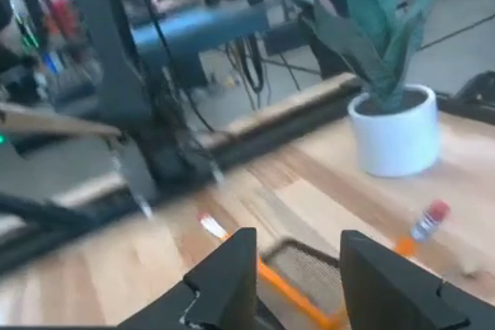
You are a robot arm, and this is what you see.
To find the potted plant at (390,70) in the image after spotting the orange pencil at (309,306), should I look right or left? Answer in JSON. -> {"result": "right"}
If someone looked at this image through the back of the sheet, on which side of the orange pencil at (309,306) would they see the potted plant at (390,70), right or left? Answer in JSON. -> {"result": "left"}
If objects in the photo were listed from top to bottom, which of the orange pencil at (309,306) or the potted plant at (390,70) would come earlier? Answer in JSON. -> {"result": "the potted plant"}
